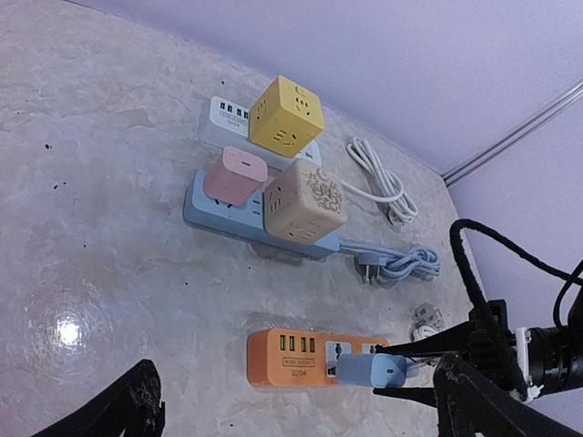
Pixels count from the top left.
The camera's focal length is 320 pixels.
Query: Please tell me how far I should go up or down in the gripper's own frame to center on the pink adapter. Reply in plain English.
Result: The pink adapter is 0.008 meters up.
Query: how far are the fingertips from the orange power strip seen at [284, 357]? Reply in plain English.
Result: The orange power strip seen at [284, 357] is 0.160 meters away.
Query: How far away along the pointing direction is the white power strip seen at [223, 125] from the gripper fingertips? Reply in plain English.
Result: 0.279 meters.
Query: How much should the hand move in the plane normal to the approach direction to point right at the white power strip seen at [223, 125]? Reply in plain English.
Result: The sideways and vertical offset from the gripper's axis to the white power strip seen at [223, 125] is 0.074 meters to the left and 0.032 meters up.
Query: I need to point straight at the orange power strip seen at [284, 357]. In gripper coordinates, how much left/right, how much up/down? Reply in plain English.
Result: The in-plane displacement from the gripper axis to the orange power strip seen at [284, 357] amounts to 0.007 meters to the left and 0.119 meters down.
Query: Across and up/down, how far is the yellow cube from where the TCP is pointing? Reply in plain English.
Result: The move is 0.006 meters to the left and 0.043 meters up.
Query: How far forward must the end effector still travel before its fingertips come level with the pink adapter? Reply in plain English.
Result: About 0.183 meters.
